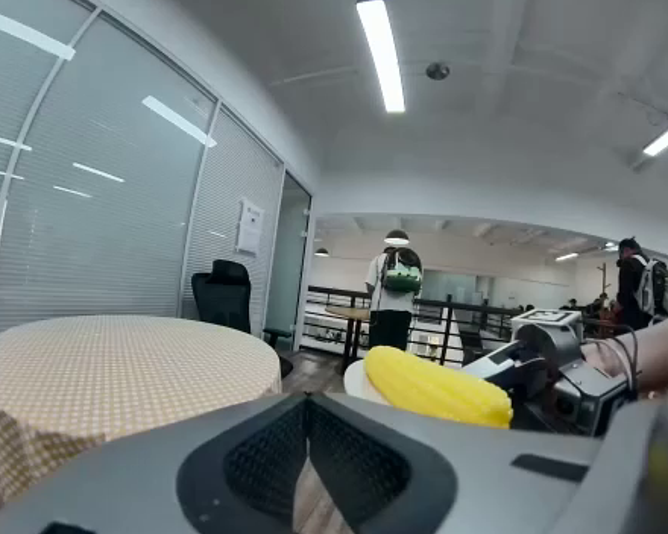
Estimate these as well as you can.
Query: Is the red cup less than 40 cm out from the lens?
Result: Not in frame.
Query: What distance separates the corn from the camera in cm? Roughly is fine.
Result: 17
